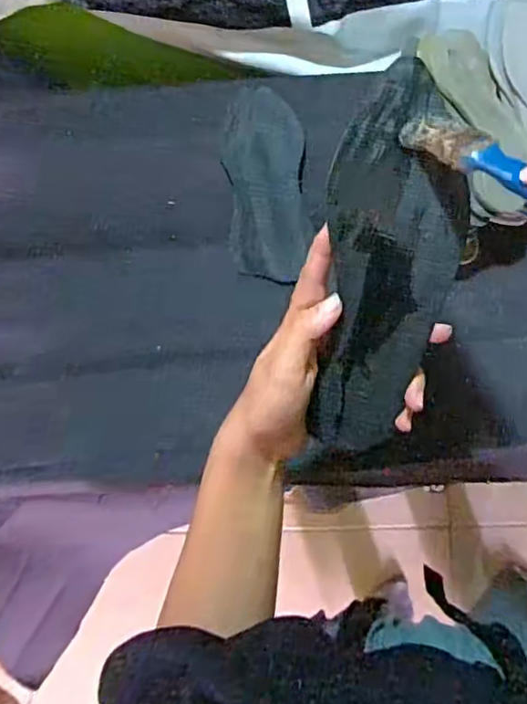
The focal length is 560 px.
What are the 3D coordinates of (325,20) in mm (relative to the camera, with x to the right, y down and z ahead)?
(91, -502, 762)

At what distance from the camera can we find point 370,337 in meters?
0.338

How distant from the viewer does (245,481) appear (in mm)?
389

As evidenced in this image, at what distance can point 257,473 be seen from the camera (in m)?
0.387

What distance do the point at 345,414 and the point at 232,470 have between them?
0.241 ft

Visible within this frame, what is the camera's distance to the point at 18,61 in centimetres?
82.2

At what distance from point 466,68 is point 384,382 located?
401mm

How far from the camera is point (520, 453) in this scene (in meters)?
0.786

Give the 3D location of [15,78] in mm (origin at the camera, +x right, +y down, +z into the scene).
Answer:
(-344, -394, 813)

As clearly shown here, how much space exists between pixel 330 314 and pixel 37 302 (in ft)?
1.991

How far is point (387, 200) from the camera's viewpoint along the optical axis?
11.42 inches

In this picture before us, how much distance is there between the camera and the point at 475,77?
20.80 inches

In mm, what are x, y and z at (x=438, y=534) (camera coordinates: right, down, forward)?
(401, 374, 1335)

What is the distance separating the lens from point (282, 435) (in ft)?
1.217

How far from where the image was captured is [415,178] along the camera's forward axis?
0.938 ft

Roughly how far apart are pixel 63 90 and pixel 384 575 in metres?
1.127
